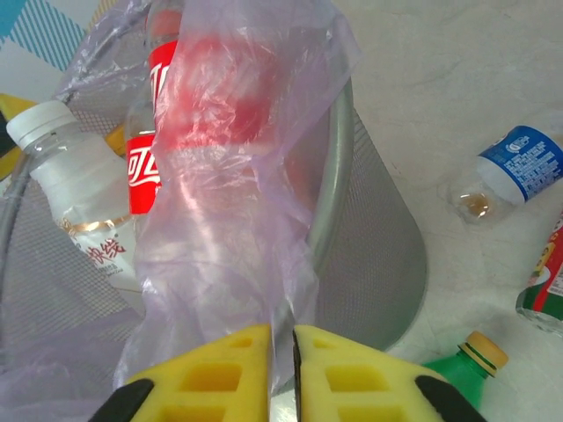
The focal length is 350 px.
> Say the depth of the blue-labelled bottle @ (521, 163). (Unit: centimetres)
approximately 27.8 centimeters
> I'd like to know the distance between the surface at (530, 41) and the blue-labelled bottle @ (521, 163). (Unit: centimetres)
approximately 17.3 centimeters
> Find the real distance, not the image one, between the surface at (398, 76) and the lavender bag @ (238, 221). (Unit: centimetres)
approximately 39.2 centimeters
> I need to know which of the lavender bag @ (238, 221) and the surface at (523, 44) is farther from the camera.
the surface at (523, 44)
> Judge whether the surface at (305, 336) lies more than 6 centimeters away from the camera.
yes
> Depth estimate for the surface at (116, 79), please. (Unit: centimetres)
approximately 24.5 centimeters
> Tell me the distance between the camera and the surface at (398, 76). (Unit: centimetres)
approximately 43.0 centimeters
